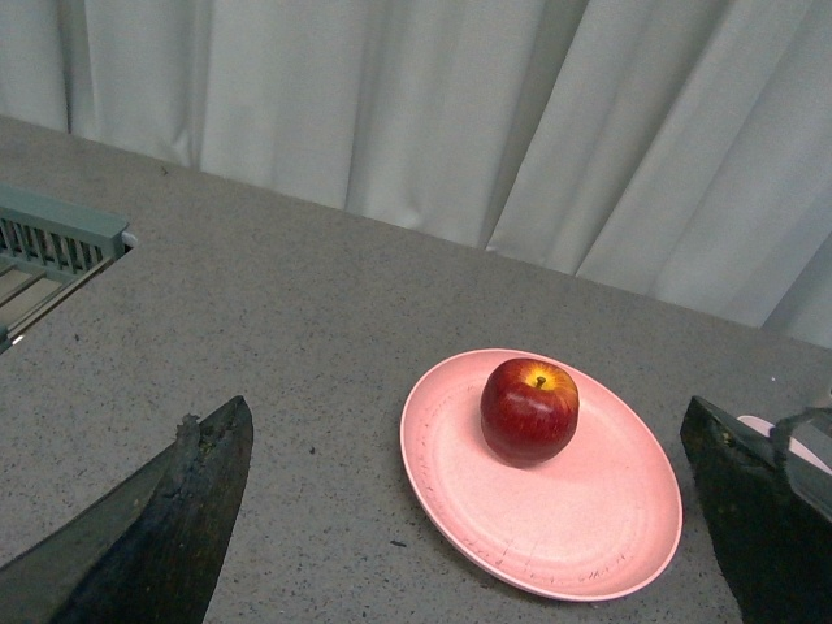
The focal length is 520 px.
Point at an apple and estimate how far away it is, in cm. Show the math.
Location: (529, 410)
Endpoints: (529, 358), (529, 466)
Size in the image = 466 - 358 = 108 px
Actual size ≈ 8.3 cm
Distance from the camera = focal length * actual size / size in the image = 520 * 8.3 / 108 = 40.0 cm
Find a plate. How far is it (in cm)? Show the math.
Location: (585, 521)
Endpoints: (415, 386), (666, 565)
Size in the image = sqrt((666 - 415)^2 + (565 - 386)^2) = 308 px
Actual size ≈ 22.0 cm
Distance from the camera = focal length * actual size / size in the image = 520 * 22.0 / 308 = 37.1 cm
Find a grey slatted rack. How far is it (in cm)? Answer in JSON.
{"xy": [52, 254], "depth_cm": 58.5}
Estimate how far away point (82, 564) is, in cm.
6.0
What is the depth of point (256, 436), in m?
0.396
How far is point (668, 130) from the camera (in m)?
0.565
